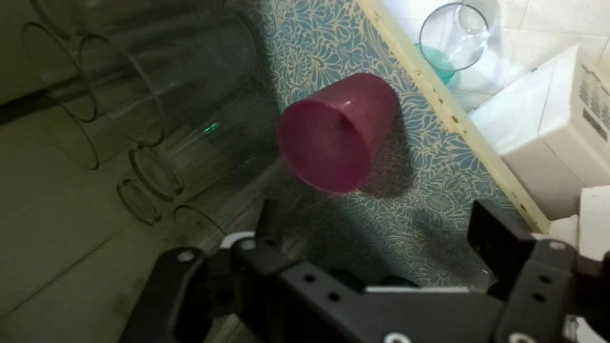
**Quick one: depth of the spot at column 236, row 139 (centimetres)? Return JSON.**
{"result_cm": 35.5}

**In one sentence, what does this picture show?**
A dark gripper reaches over a shelf or drawer with a blue floral lining, where a magenta cup lies near several clear glasses, with a white box off to the right.

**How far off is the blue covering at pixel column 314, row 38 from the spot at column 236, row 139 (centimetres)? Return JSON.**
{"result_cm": 12.5}

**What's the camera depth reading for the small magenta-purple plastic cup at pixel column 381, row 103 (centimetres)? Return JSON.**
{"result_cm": 26.3}

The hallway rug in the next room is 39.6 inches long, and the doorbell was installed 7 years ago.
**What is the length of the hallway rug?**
The hallway rug is 39.6 inches long.

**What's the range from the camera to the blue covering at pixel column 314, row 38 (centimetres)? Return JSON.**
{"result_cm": 30.2}

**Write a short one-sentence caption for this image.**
A magenta cup rests on a blue patterned surface in front of a robot gripper.

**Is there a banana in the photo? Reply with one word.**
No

